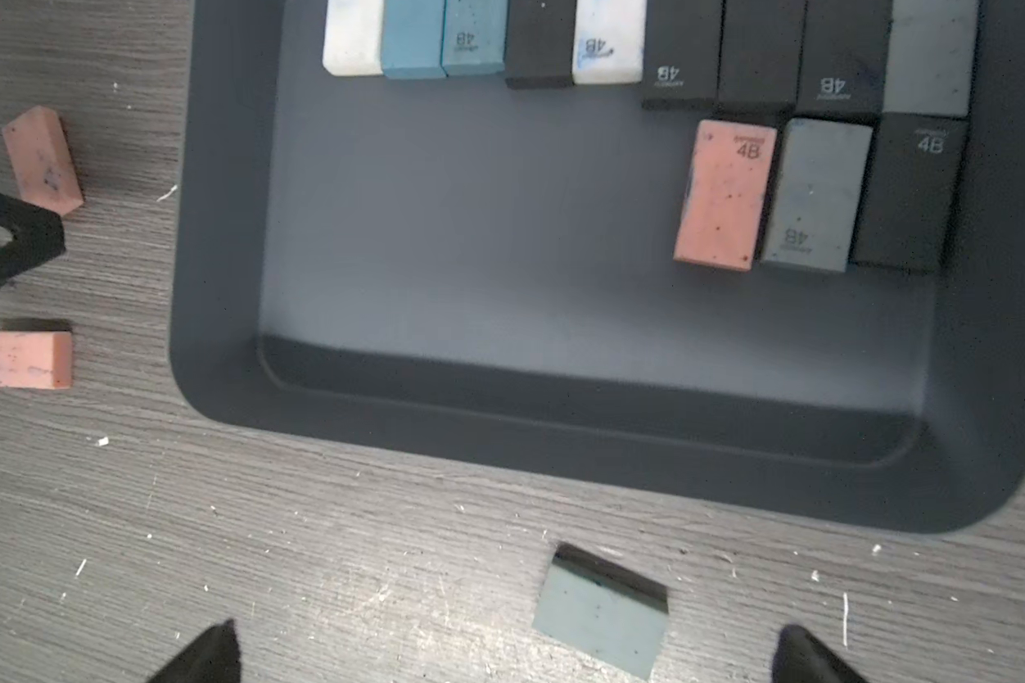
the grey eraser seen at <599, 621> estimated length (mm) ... 46
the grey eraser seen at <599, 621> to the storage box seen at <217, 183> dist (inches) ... 8.2
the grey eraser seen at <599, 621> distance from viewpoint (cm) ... 19.9
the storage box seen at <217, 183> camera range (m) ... 0.212
